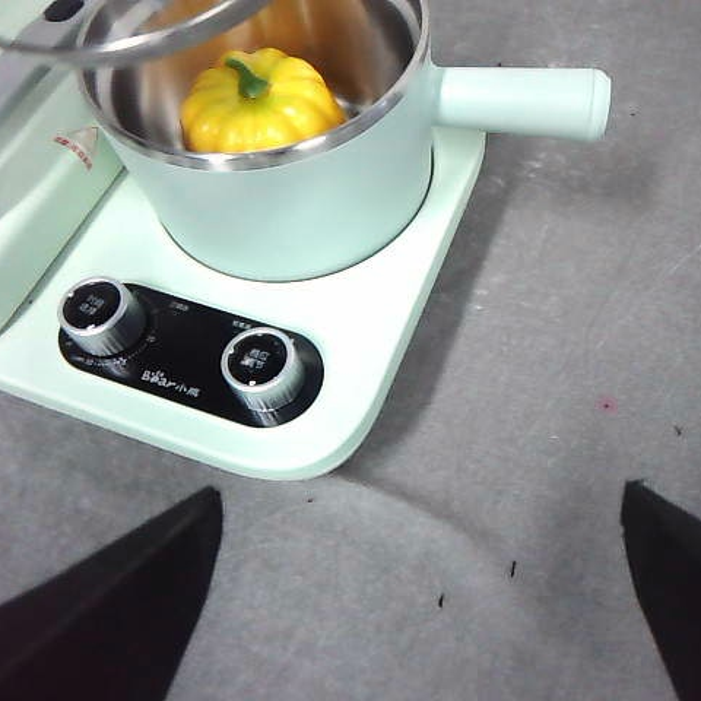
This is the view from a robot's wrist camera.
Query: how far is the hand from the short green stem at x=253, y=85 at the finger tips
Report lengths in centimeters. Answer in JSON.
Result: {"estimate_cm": 26.6}
